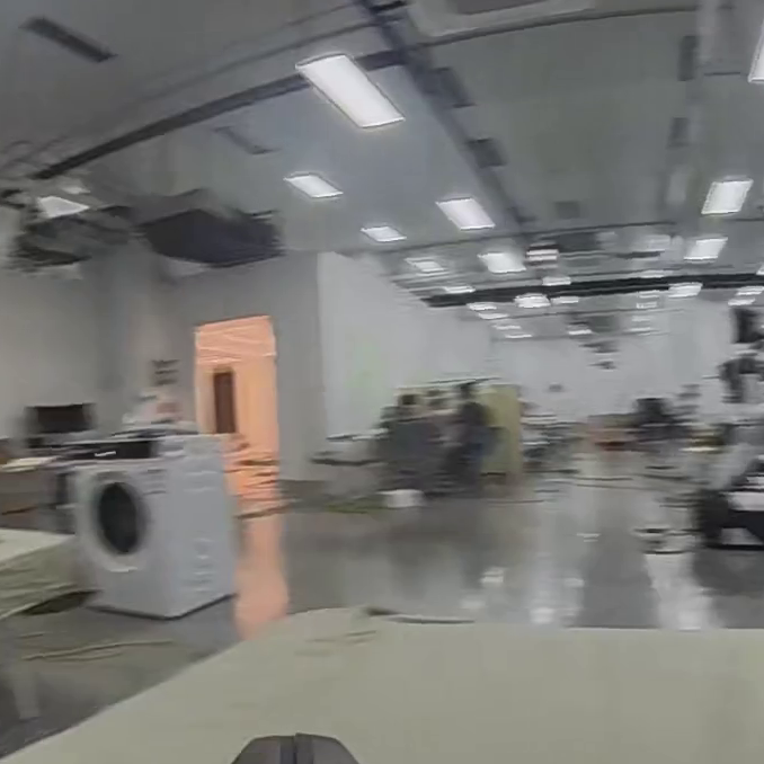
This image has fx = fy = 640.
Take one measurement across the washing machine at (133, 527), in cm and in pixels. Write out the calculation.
Real span ≈ 78.5 cm
Edges: (76, 531), (234, 520)
Span in the image = √((234 - 76)² + (531 - 520)²) = 158 px
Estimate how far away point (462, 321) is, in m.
8.198
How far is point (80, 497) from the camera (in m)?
2.996
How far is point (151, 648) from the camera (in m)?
2.474
